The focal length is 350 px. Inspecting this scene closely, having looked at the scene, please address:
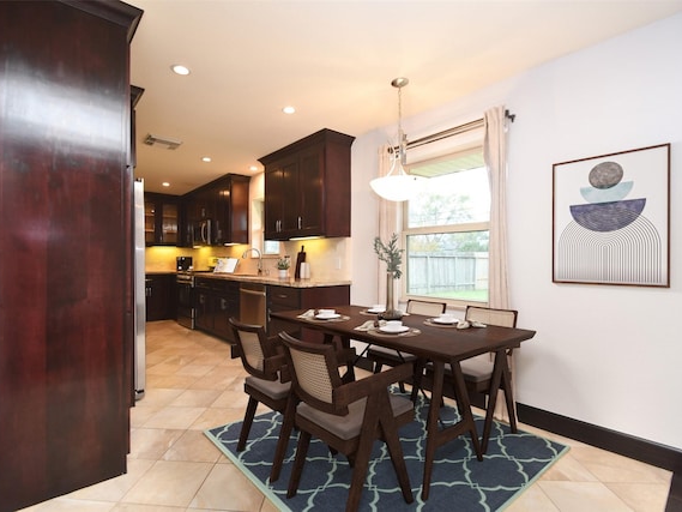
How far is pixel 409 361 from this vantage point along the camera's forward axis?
2734mm

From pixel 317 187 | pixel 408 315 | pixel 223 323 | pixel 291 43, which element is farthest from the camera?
pixel 223 323

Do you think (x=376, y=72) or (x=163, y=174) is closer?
(x=376, y=72)

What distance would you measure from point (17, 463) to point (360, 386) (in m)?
1.67

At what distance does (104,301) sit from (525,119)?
3.11 m

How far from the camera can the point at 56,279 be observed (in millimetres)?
1733

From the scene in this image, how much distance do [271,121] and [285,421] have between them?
115 inches

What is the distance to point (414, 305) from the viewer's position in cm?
315

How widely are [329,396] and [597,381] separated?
1946mm

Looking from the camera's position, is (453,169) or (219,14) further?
(453,169)

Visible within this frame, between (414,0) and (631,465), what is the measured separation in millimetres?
2948

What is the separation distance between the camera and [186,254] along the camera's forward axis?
26.0 ft

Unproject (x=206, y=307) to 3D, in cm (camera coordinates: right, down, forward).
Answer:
(-216, 83, 560)

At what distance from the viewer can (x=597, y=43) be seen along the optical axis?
2398 millimetres

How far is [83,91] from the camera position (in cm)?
181

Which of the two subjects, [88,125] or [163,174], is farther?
[163,174]

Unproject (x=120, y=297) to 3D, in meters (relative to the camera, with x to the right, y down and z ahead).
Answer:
(-1.23, 0.23, 1.93)

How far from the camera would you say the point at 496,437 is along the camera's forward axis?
245cm

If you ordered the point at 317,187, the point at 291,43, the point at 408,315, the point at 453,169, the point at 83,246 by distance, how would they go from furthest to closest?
the point at 317,187, the point at 453,169, the point at 408,315, the point at 291,43, the point at 83,246

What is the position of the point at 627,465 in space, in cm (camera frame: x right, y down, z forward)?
(168, 123, 213)

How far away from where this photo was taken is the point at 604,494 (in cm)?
185

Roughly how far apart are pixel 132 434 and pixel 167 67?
8.64ft

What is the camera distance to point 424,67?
2.66 metres
